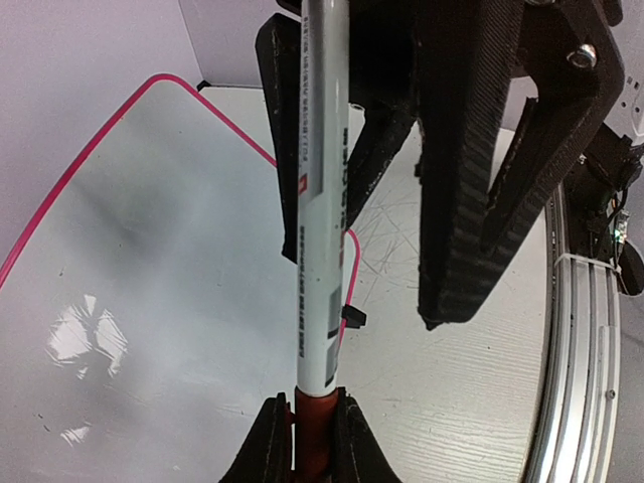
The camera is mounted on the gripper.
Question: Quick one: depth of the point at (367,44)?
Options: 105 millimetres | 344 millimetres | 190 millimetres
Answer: 105 millimetres

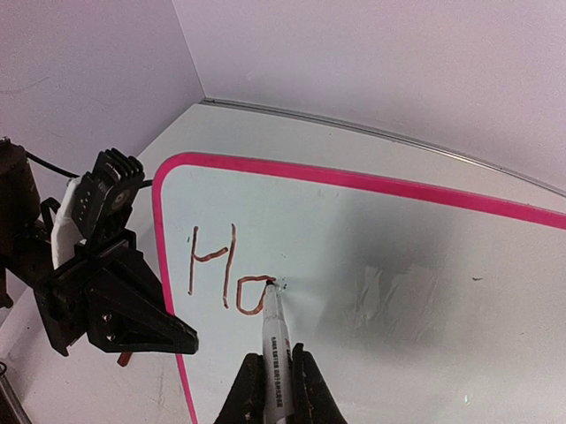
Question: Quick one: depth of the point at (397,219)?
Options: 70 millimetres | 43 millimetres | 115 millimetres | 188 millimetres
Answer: 115 millimetres

